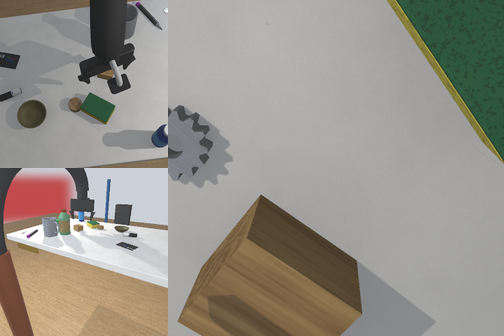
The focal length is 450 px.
1. Estimate how far from the lens the block located at (274,283) is.
A) 14.6 centimetres
B) 27.4 centimetres
C) 7.8 centimetres
A
2. distance from camera to point (365,219)?
A) 37.4 centimetres
B) 17.4 centimetres
B
3. What distance separates the block located at (274,283) from point (417,116)?
A) 14.4 centimetres
B) 7.4 centimetres
B
4. How much distance separates the camera from point (417,116)?
A) 34.9 centimetres
B) 15.9 centimetres
B
5. Do you think point (369,101) or point (434,63) is closer to the camera?
A) point (434,63)
B) point (369,101)
A
6. Estimate depth: point (208,274).
A) 15.7 centimetres
B) 3.2 centimetres
C) 9.2 centimetres
D) 5.5 centimetres
A
7. For this image, determine the depth of point (449,148).
A) 16.4 centimetres
B) 58.5 centimetres
C) 30.9 centimetres
D) 110.6 centimetres
A
